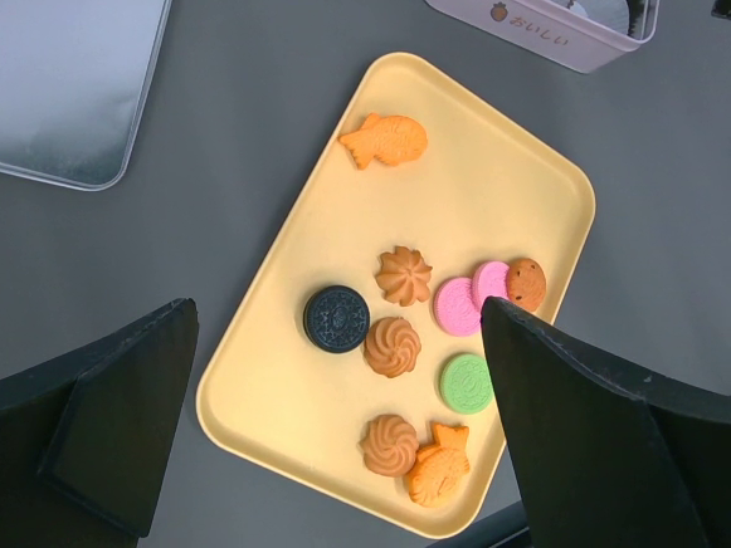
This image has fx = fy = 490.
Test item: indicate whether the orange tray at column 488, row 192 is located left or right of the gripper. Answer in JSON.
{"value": "right"}
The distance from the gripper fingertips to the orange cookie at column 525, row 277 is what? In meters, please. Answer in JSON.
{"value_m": 0.266}
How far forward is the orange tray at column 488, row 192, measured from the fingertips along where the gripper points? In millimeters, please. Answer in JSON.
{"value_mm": 201}
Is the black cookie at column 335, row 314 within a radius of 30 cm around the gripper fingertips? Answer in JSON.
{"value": true}
